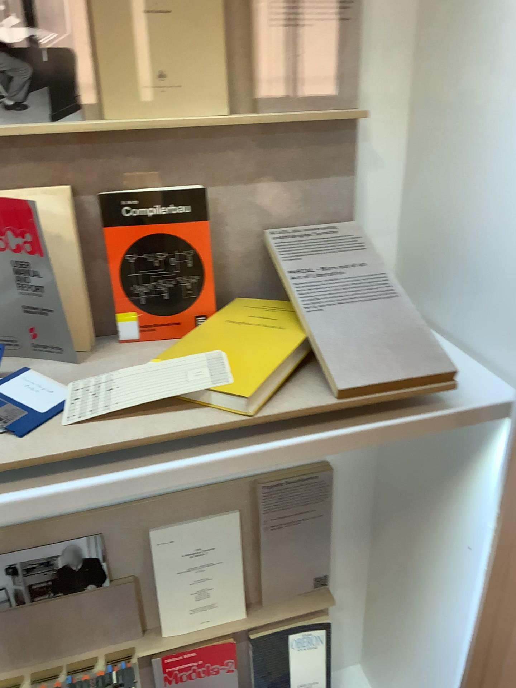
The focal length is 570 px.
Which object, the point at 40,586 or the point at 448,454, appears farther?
the point at 40,586

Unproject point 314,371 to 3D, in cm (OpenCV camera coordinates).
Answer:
(7, 4, 68)

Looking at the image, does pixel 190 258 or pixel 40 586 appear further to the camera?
pixel 40 586

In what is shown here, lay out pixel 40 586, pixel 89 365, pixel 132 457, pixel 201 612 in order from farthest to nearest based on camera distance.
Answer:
pixel 201 612 > pixel 40 586 > pixel 89 365 > pixel 132 457

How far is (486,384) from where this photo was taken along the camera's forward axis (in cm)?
73

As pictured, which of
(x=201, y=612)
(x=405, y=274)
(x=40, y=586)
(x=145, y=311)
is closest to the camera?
(x=145, y=311)

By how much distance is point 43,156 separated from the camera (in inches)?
28.6

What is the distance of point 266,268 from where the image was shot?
0.87 meters

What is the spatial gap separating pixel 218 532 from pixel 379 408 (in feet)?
1.76

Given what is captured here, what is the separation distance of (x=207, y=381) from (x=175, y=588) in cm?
65

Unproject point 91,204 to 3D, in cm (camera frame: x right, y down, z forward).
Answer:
(-22, -17, 76)

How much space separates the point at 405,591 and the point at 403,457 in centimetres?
28

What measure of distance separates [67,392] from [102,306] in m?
0.19

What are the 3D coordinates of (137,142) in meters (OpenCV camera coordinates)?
(-0.16, -0.26, 0.76)

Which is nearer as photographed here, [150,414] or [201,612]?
[150,414]

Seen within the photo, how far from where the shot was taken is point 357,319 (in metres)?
0.71

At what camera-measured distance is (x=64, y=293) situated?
746 mm

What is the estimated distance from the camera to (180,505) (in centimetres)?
106

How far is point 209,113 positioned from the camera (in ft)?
2.43

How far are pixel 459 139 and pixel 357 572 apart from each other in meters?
0.96

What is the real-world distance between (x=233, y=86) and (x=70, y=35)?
209 millimetres

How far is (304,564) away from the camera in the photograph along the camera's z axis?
1.18m

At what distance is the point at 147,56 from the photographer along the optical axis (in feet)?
2.33
